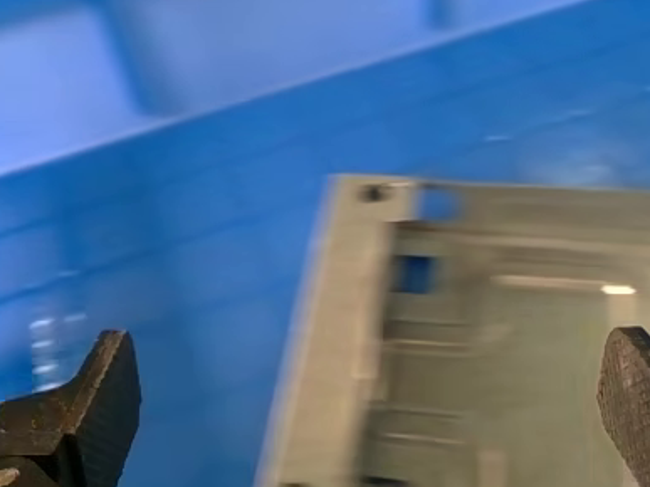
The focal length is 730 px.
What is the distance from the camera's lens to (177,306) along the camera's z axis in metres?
0.25

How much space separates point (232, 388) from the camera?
226 mm

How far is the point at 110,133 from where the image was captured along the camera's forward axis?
0.31 meters

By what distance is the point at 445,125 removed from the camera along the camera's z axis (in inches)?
11.66

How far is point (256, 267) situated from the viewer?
0.845ft

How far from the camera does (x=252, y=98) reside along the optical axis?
12.54 inches

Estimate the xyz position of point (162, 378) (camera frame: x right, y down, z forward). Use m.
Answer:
(-0.052, 0.044, 0.231)

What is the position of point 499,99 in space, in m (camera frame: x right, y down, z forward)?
(0.071, -0.058, 0.302)

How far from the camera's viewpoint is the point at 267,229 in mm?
269

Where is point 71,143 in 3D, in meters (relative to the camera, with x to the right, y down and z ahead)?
(-0.106, -0.041, 0.307)

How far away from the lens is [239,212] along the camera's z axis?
0.28m

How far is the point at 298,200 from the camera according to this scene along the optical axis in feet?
0.91
